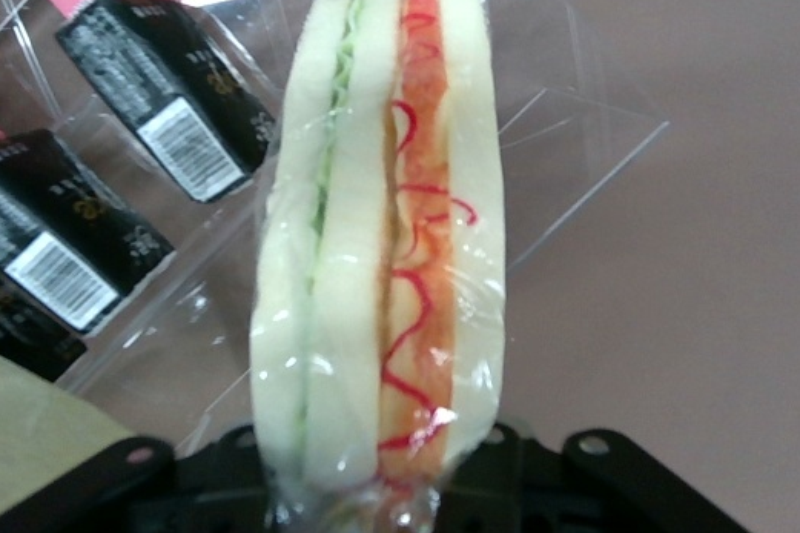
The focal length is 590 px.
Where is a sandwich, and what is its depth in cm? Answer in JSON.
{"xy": [384, 212], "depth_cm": 11.5}
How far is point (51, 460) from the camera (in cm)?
17.3
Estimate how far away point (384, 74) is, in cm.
13.9
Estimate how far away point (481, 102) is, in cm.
13.5
